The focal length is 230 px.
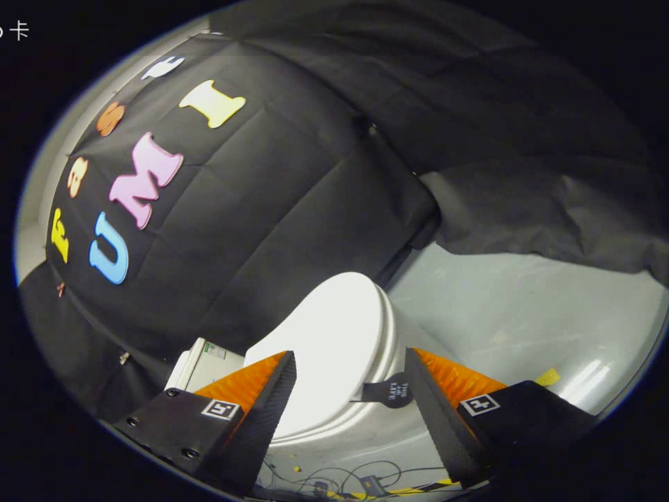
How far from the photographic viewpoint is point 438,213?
0.953 meters

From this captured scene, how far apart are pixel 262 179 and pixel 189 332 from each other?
0.853 metres

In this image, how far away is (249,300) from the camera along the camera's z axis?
2.814 ft

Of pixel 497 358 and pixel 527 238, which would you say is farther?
pixel 527 238

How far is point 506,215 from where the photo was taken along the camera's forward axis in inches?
25.33

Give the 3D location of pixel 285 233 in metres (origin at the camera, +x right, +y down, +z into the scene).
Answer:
(-0.176, -0.073, 0.801)

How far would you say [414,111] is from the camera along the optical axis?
0.564m

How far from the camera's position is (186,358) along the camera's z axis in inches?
18.83

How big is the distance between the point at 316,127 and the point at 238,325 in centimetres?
95.8

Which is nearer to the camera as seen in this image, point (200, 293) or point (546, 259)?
point (546, 259)

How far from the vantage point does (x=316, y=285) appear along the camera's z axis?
2.902 feet

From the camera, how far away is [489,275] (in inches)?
23.89

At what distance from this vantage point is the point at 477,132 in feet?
1.572

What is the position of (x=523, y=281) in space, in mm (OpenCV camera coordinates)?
(544, 95, 489)

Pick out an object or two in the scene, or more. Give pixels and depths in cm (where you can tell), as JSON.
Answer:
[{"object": "smooth white oval toilet lid", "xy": [334, 341]}, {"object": "grey shiny floor", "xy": [526, 314], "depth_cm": 41.9}, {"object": "white box", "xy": [205, 362], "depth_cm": 46.2}]

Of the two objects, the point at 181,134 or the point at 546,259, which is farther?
the point at 181,134

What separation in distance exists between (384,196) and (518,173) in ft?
1.633

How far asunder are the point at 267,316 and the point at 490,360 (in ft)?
2.708
